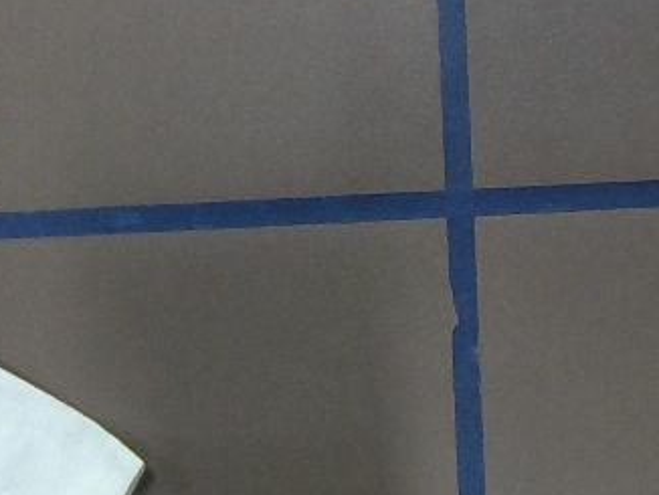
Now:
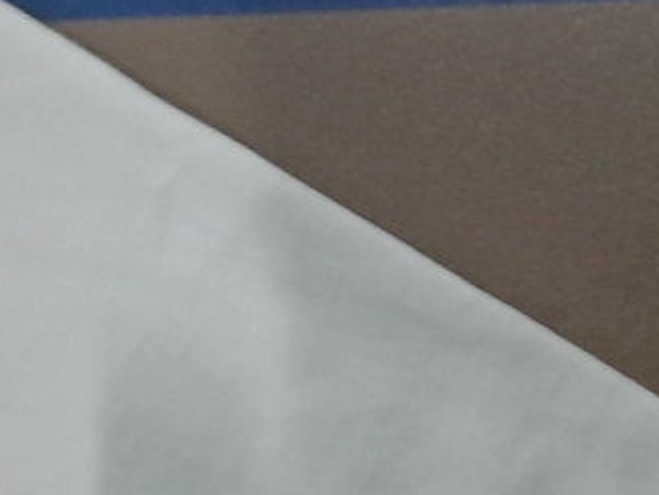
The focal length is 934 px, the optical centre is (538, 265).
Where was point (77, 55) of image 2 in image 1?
out of view
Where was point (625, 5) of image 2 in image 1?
[61, 235]
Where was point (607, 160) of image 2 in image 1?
[55, 305]
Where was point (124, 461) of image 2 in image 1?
out of view
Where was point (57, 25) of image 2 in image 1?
out of view
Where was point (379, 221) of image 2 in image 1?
out of view
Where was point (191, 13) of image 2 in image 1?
out of view
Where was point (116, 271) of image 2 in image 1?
out of view
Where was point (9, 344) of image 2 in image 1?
out of view
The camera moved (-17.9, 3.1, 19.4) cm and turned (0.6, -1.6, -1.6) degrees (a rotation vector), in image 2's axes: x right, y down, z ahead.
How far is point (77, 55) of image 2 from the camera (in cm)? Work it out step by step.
Same point in image 1: out of view, so can't triangulate
Depth: about 15.5 cm
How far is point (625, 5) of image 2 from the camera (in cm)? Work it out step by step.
Same point in image 1: (61, 235)
Lens distortion: small
Corrected for the turn = (61, 235) rotated by (-0.6, 1.6, 1.6) degrees = (94, 232)
Shift in x = 94 - 625 = -531 px
Pixels from centre = 94 - 538 = -444 px
Depth = (focal length * move right - pixels from centre * move ahead) / shift = (934 * (-17.9) - (-444) * 19.4) / (-531) = (-16718.6 - (-8613.6)) / (-531) = -8105 / (-531) = 15.3 cm
